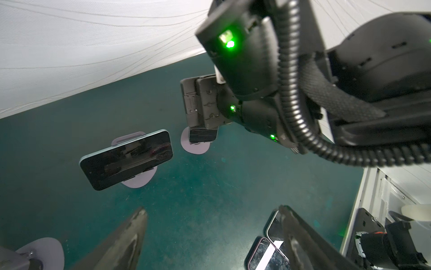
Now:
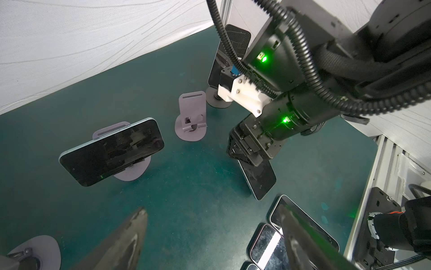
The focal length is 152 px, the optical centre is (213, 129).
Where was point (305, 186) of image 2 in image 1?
[299, 203]
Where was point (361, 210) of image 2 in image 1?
[350, 229]
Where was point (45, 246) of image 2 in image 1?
[49, 248]
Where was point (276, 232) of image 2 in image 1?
[271, 245]
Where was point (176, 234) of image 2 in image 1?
[178, 243]
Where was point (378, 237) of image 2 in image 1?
[364, 256]
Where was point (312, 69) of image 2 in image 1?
moved
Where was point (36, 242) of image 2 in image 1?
[40, 244]
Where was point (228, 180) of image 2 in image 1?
[228, 193]
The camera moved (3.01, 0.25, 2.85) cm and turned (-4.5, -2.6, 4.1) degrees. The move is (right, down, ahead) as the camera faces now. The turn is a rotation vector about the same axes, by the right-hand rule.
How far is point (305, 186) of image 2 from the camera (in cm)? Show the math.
Match in image 1: (299, 203)
Lens distortion: small
Corrected for the turn = (299, 203) rotated by (4.5, 2.6, -4.1) degrees = (310, 184)
Disparity in x = 310 − 305 = 5 px, too small to triangulate
Depth by eye ≈ 37.7 cm
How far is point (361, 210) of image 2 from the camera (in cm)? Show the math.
Match in image 1: (350, 229)
Lens distortion: small, but non-square pixels can throw off triangulation
Depth by eye ≈ 37.1 cm
